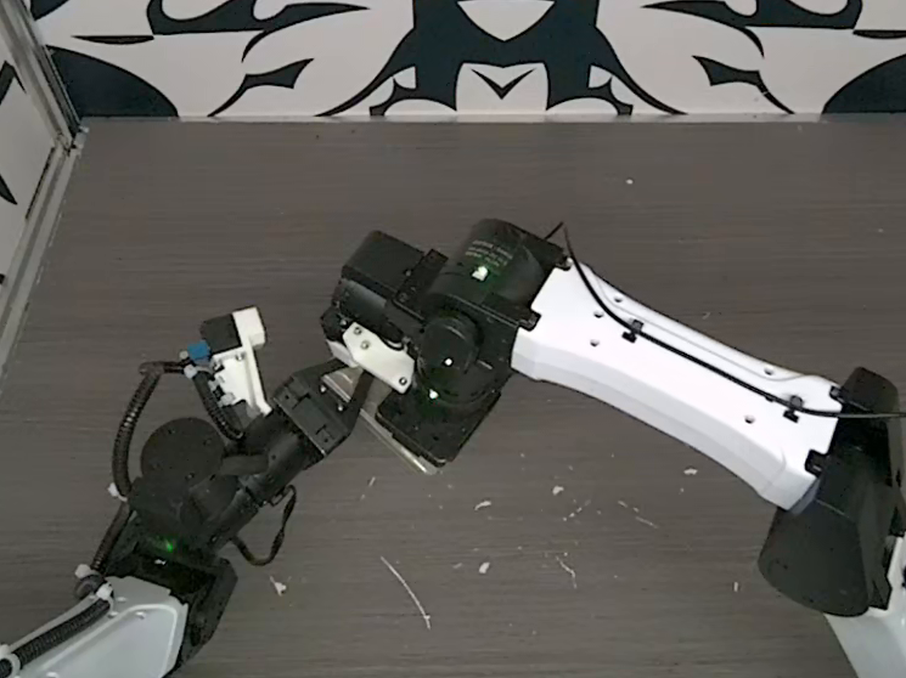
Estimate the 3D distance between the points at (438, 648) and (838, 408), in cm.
48.0
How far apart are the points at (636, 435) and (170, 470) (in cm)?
31.8
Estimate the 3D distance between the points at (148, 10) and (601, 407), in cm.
83.3
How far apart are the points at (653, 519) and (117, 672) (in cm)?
51.5
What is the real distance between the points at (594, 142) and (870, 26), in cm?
37.6
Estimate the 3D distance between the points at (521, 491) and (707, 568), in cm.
18.7
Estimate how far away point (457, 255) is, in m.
0.565
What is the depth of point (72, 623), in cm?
54.1
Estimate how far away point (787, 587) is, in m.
0.549
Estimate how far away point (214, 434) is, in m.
0.649
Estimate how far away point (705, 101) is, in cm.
125.2
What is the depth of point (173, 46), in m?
1.181
